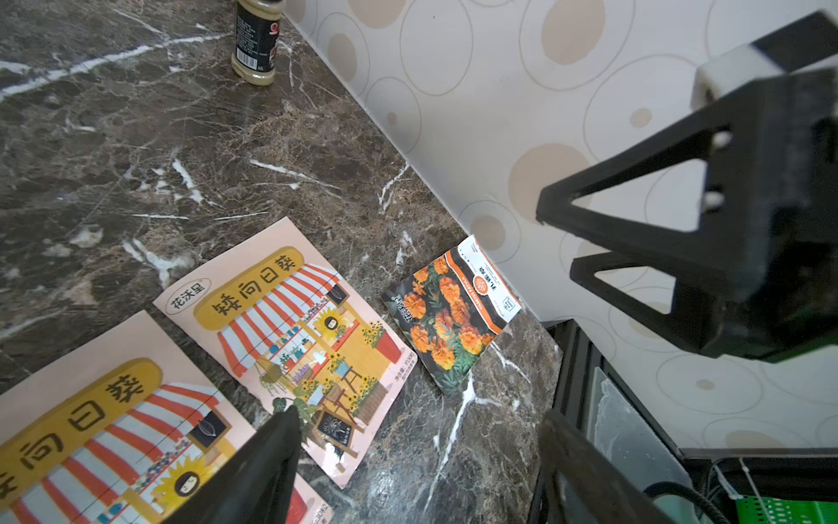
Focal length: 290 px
- width (the marigold packet at (452, 306)): 10.7 cm.
